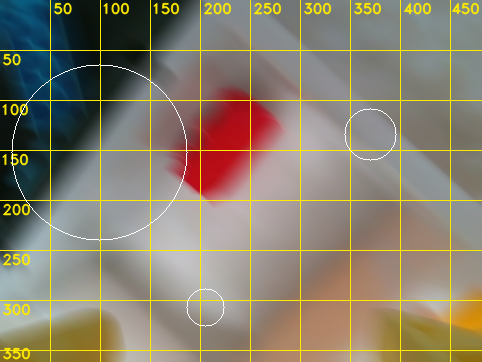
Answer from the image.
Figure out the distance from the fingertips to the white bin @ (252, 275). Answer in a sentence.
The white bin @ (252, 275) is located 10.4 cm from the end effector's fingertips.
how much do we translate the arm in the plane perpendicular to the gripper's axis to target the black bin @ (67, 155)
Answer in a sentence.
In the wrist camera view, aligning the jaws with the black bin @ (67, 155) takes a move of 6.2 cm to the left and 3.3 cm up.
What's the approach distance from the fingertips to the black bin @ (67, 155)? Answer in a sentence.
Ignoring sideways offset, the black bin @ (67, 155) is ahead of the fingertips along the gripper's axis by 4.7 cm.
